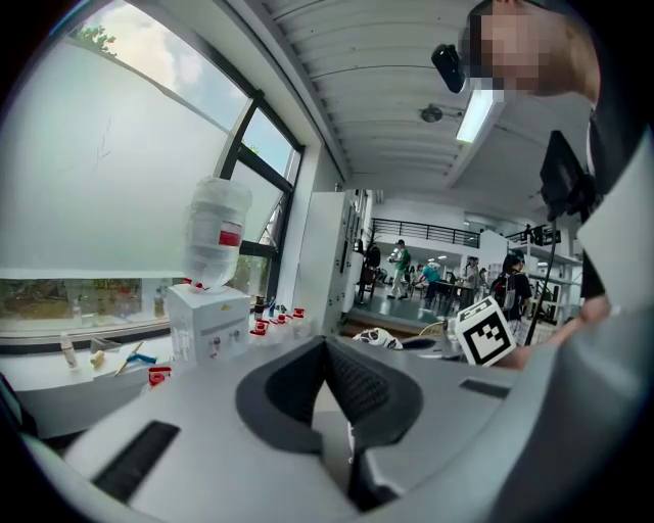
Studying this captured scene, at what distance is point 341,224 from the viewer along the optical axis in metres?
1.657

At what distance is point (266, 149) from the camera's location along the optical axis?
142.1cm

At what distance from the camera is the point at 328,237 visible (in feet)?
5.392

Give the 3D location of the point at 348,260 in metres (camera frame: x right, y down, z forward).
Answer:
(0.328, -0.017, 2.138)

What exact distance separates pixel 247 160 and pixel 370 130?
1.626m

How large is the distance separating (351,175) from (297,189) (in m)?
1.540

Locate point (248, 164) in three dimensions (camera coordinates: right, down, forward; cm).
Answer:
(-71.3, -90.9, 121.6)

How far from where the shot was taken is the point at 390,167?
234.5 cm

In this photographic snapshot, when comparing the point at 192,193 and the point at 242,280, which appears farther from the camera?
the point at 242,280

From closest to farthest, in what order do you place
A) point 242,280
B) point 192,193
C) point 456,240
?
1. point 192,193
2. point 242,280
3. point 456,240

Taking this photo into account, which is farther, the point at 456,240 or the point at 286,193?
the point at 456,240

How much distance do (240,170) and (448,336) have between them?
5.517 ft

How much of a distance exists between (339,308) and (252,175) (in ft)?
6.513

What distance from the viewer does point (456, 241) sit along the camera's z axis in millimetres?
5957

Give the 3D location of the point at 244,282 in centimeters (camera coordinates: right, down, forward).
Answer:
(-91.1, 22.9, 162.5)

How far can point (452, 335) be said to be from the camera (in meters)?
0.176

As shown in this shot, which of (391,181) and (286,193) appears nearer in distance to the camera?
(286,193)

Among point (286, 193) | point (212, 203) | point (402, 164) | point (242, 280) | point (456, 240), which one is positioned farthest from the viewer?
point (456, 240)

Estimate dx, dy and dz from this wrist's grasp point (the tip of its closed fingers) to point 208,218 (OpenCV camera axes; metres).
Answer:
(-0.457, -0.224, 0.393)

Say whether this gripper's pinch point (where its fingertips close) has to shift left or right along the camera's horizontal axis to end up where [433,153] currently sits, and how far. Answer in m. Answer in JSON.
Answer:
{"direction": "right", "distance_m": 1.585}

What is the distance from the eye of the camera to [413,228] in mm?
6600

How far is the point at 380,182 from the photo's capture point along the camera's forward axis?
2593mm

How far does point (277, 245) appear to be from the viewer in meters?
1.800

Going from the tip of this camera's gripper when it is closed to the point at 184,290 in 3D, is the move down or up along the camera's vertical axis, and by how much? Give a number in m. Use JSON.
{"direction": "down", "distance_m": 0.067}

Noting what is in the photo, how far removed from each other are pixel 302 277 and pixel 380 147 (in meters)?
2.193

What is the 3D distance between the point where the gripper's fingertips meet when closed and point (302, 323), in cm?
154.4

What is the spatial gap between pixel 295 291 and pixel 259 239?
74.2 centimetres
